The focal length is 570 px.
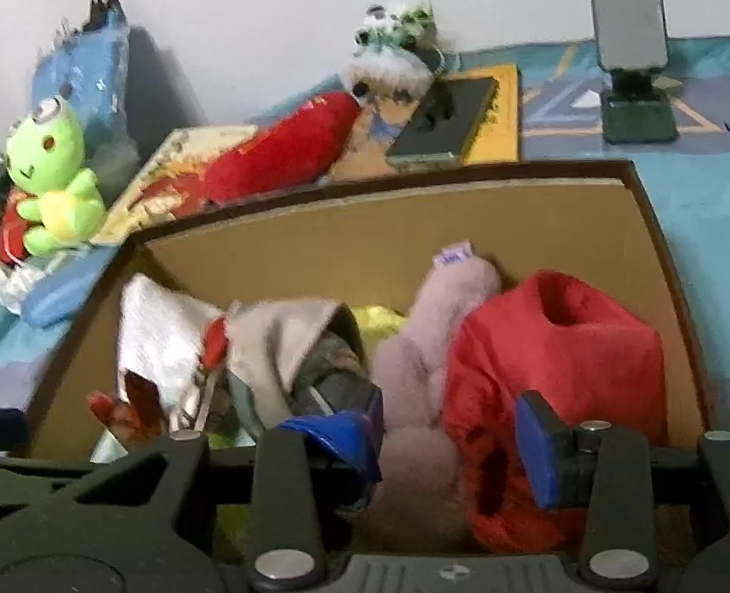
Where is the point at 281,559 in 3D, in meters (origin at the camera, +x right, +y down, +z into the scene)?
(-0.011, 0.033, 0.066)

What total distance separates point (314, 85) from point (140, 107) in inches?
11.83

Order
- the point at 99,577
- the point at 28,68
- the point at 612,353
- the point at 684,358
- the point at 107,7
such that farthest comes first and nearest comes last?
the point at 28,68, the point at 107,7, the point at 612,353, the point at 684,358, the point at 99,577

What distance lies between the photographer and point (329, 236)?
1.093ft

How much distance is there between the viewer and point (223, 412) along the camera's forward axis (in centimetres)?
28.3

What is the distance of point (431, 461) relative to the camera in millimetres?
227

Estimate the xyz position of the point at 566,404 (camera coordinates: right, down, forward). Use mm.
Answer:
(70, 39, 188)

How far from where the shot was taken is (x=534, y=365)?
20.2cm

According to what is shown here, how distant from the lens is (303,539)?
7.0cm

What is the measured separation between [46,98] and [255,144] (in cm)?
42.7

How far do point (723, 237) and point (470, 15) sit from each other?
1.247 feet

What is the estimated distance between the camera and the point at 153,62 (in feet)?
2.366

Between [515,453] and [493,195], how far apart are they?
5.57 inches

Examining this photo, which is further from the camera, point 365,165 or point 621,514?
point 365,165

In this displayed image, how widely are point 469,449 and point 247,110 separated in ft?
2.090

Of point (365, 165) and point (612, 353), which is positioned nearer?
point (612, 353)

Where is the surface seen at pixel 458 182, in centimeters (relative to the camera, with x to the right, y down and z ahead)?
(5.0, -6.2, 30.2)

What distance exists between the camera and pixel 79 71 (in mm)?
642

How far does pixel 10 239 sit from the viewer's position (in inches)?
23.67

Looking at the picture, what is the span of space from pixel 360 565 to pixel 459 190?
25.7 cm

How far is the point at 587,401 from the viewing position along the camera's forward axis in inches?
7.53

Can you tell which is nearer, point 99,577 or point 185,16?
point 99,577

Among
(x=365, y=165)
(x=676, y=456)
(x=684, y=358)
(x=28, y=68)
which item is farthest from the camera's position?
(x=28, y=68)
